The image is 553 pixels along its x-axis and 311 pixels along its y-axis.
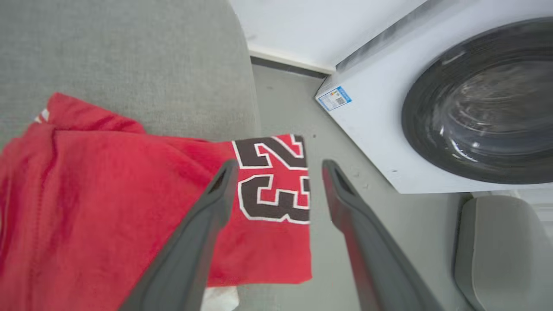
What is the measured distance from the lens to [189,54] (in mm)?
224

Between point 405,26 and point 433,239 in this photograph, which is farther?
point 433,239

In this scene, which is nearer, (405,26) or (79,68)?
(79,68)

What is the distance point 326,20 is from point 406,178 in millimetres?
694

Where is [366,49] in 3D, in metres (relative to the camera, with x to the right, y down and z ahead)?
(0.273, -0.307, 0.629)

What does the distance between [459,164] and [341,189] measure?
0.746 m

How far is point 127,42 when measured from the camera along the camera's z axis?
19.0cm

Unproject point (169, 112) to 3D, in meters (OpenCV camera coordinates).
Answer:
(-0.099, -0.037, 0.198)

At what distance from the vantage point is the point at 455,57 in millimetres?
429

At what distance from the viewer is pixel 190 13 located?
0.238 metres

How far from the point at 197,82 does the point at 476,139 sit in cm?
70.7

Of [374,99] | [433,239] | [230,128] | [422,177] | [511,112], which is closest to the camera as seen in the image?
[230,128]

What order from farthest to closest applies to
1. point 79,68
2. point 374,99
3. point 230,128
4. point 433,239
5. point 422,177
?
point 433,239, point 422,177, point 374,99, point 230,128, point 79,68

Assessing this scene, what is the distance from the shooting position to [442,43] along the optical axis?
0.456 m

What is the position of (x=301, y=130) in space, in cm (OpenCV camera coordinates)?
(9.4, -7.8, 76.5)

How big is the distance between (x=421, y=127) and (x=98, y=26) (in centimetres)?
72.7

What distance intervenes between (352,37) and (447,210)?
1.097m

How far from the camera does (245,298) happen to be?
8.15 inches

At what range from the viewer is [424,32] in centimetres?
46.0

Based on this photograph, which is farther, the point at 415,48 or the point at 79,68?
the point at 415,48

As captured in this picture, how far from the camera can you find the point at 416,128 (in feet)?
2.055

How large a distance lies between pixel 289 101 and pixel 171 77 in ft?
1.937

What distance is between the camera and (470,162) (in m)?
0.596
